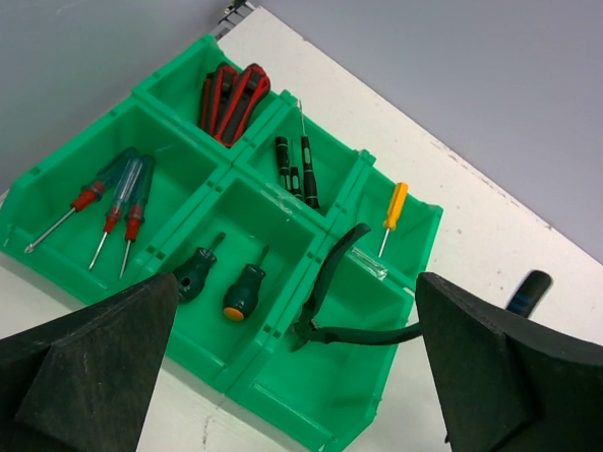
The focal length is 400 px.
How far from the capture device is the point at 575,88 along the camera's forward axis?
0.552 m

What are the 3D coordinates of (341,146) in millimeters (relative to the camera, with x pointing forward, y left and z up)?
(532, -53, 105)

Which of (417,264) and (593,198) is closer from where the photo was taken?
(417,264)

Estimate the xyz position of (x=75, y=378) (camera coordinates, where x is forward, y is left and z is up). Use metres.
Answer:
(0.087, 0.050, -0.034)

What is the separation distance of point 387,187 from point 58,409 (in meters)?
0.496

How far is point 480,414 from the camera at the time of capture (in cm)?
9.2

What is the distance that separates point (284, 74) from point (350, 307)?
36.5 cm

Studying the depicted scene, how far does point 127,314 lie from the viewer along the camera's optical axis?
111 mm

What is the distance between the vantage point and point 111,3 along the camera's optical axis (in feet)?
1.304

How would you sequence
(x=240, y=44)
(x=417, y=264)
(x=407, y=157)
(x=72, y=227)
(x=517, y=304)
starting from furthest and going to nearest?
(x=407, y=157)
(x=240, y=44)
(x=417, y=264)
(x=72, y=227)
(x=517, y=304)

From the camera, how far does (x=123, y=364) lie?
0.108 metres

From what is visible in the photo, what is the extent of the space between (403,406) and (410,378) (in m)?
0.035

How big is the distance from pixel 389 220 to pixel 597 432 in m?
0.458

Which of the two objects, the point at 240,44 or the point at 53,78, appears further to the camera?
the point at 240,44

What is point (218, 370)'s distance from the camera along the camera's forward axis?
347mm

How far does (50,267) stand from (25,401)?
1.001 feet

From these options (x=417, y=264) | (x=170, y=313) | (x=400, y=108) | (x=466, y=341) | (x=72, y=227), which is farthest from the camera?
(x=400, y=108)

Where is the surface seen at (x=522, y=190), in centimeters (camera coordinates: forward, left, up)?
(70.0, -39.6, 6.4)

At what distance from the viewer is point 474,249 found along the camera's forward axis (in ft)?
2.005

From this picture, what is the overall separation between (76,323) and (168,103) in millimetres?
408

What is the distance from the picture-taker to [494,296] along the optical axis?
1.915 ft

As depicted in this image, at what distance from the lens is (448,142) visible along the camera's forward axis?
69.4cm
